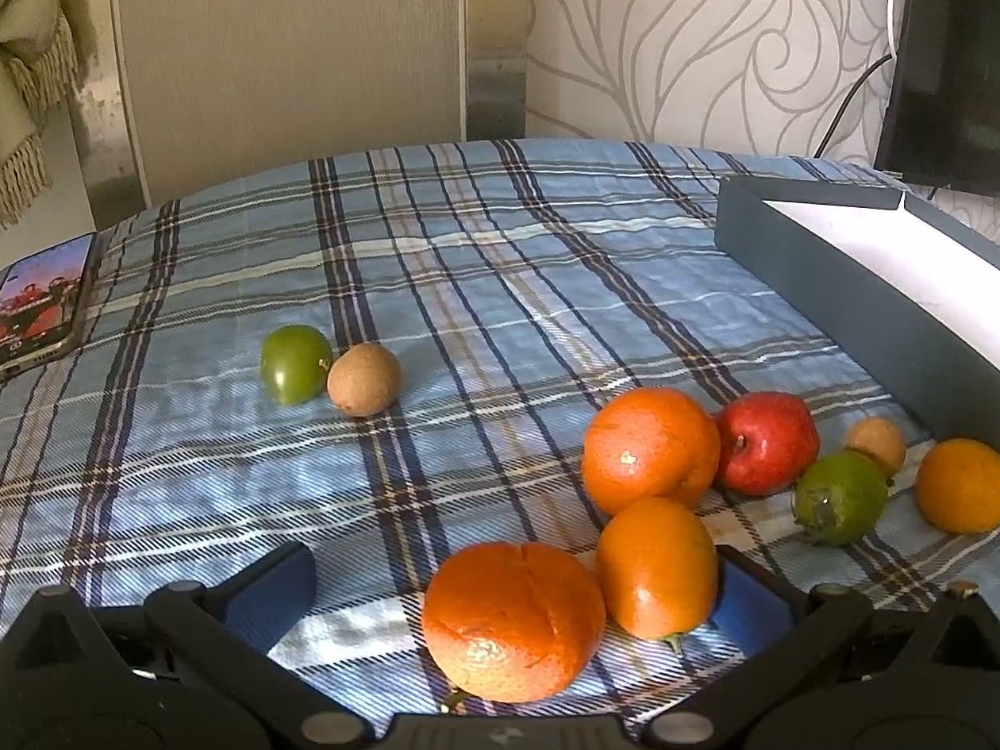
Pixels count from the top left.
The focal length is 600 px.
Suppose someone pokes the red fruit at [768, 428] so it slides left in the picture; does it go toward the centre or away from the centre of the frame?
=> toward the centre
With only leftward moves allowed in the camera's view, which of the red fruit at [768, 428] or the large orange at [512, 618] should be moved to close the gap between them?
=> the red fruit
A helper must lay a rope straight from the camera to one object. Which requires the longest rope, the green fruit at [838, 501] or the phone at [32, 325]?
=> the phone
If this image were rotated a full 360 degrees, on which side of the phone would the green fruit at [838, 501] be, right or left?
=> right
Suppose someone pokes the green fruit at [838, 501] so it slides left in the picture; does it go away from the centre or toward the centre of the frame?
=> toward the centre
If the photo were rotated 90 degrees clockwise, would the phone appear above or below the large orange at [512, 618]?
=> above
